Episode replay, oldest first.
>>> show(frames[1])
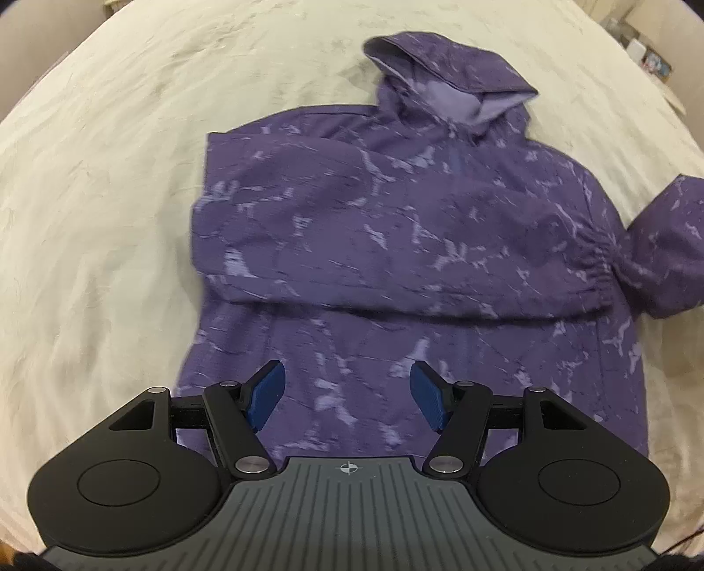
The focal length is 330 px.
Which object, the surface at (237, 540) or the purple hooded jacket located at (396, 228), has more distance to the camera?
purple hooded jacket located at (396, 228)

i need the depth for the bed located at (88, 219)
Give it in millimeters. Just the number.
251

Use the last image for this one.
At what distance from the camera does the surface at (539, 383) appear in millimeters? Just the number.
223

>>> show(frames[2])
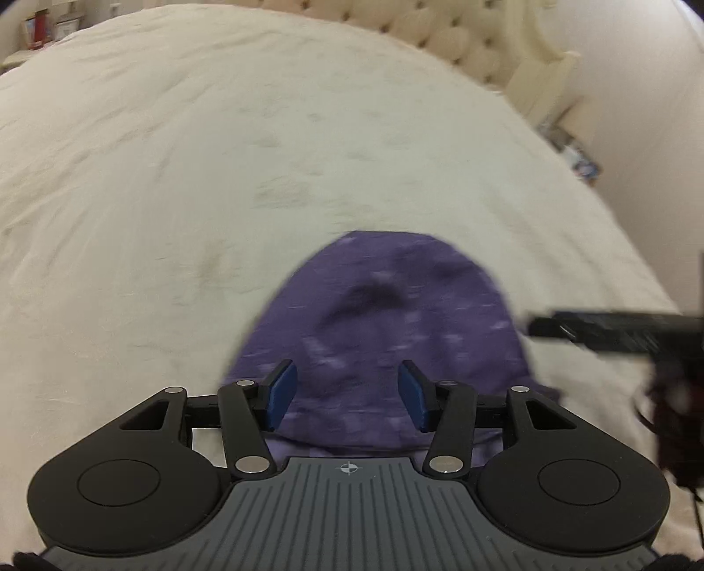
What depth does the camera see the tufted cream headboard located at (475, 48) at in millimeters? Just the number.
927

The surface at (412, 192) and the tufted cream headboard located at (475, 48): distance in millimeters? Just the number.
1070

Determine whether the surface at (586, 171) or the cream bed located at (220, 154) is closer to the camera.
cream bed located at (220, 154)

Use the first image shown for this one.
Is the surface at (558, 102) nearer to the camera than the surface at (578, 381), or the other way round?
surface at (578, 381)

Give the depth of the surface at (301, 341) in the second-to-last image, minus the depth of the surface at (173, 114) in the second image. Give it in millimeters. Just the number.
-88

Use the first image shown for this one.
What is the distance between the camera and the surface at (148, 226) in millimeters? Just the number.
255

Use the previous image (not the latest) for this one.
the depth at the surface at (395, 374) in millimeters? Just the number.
223

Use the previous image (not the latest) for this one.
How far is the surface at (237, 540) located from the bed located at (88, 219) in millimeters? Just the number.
345

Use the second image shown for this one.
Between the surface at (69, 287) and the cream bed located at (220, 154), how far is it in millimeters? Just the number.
206

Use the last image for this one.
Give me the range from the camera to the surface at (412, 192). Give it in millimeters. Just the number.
373

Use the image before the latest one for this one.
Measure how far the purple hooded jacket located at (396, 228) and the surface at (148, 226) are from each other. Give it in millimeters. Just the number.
224

